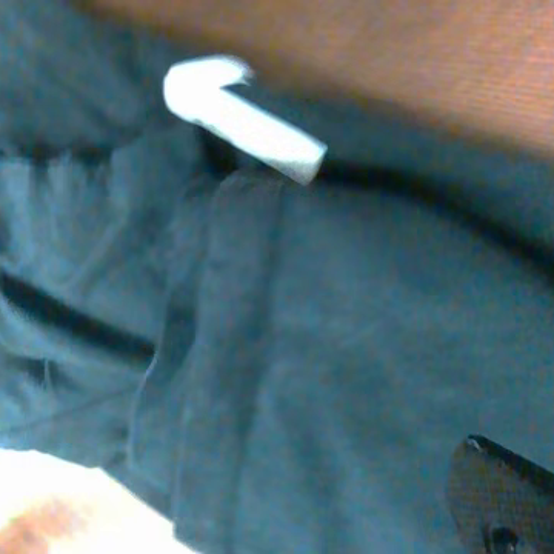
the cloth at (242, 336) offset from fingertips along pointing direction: 99 mm.
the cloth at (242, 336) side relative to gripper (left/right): Right.
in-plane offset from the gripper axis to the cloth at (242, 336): Right: 10 mm and down: 33 mm.
